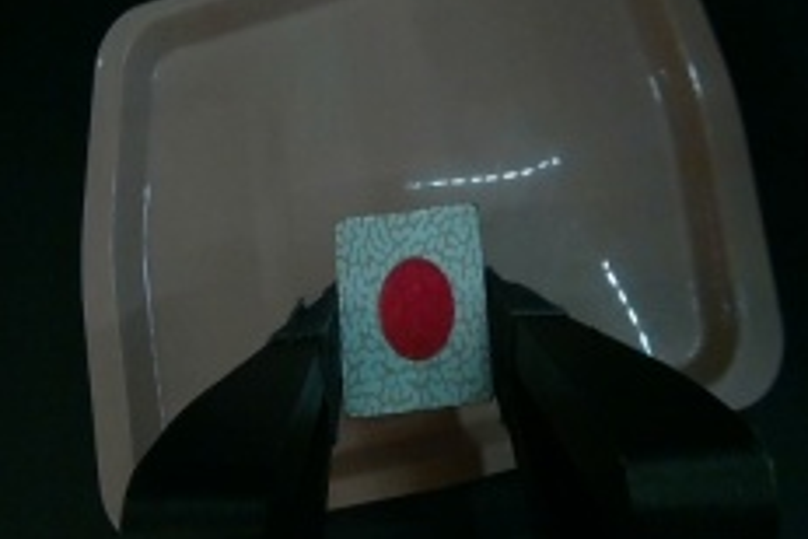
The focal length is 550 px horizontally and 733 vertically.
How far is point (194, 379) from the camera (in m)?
0.18
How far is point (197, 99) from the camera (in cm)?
21.1
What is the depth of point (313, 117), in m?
0.20
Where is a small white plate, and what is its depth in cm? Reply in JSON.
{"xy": [547, 61], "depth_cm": 20.2}
